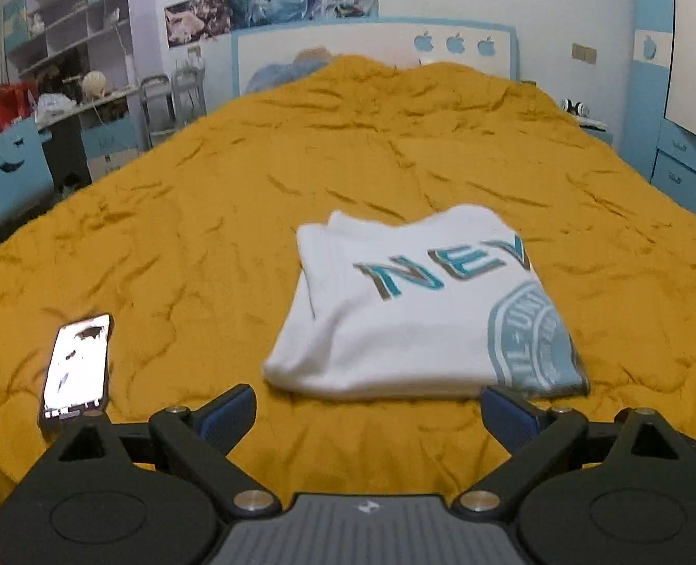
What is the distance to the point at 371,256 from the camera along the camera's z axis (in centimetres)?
41.4

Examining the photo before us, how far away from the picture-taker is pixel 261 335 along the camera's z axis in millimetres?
339

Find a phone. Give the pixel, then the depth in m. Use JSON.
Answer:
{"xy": [76, 362], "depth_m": 0.304}

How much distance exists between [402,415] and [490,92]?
5.095 feet

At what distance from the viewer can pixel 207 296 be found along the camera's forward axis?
0.402 meters

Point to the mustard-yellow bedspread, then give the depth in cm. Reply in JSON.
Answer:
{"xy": [211, 220], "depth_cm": 60.8}

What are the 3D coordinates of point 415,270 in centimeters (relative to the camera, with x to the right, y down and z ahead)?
(6.7, -1.2, 38.0)

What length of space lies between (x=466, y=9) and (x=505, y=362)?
2.152 meters

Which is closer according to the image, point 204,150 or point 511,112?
point 204,150

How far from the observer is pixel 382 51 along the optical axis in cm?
180.3

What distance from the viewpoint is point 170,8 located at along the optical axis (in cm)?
175.8

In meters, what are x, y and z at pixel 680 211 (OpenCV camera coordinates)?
(0.711, -0.162, 0.587)

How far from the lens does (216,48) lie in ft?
6.272

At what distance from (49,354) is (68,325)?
5.2 cm

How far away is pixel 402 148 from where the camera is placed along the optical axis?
2.940 ft

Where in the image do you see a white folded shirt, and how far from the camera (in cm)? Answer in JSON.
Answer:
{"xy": [406, 313], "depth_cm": 30.6}

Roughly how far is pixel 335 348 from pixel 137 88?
83.71 inches

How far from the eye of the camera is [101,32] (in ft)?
5.426

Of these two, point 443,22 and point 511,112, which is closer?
point 511,112

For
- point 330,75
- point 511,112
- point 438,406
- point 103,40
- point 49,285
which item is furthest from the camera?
point 103,40
